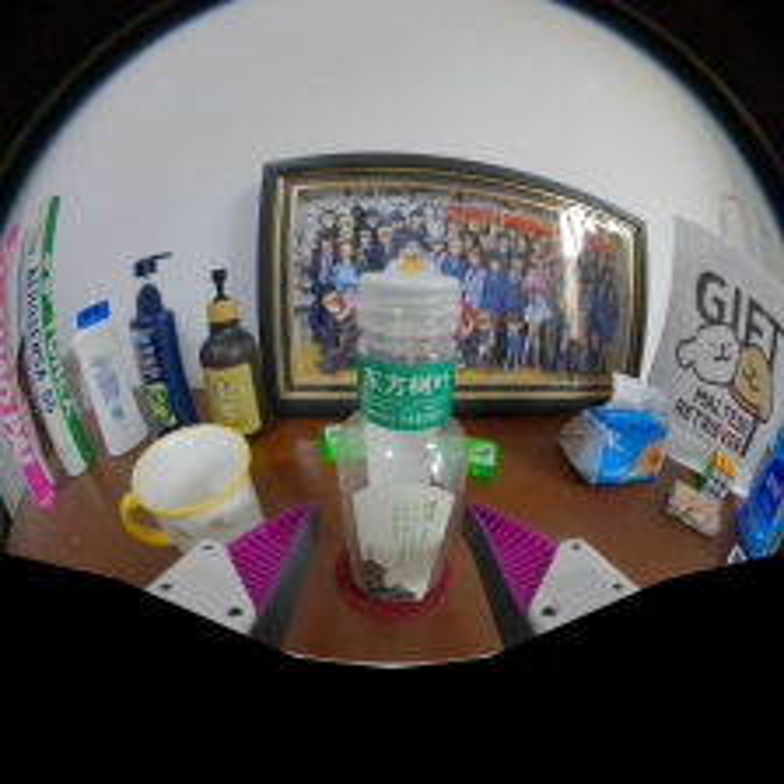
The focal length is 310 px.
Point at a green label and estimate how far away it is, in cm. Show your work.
Position in the image: (390, 397)
Edge pixels: (357, 391), (448, 394)
Size in the image = sqrt((448 - 357)^2 + (394 - 391)^2) = 91 px
Actual size: about 3.6 cm
Distance = focal length * actual size / size in the image = 310 * 3.6 / 91 = 12.3 cm
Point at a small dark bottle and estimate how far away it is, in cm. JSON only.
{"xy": [229, 358], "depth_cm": 28.9}
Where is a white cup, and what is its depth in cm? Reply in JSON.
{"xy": [197, 484], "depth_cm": 20.8}
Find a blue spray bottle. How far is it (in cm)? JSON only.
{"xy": [152, 330], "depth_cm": 25.0}
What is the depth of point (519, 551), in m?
0.098
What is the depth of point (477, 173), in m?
0.301
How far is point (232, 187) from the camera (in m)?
0.331
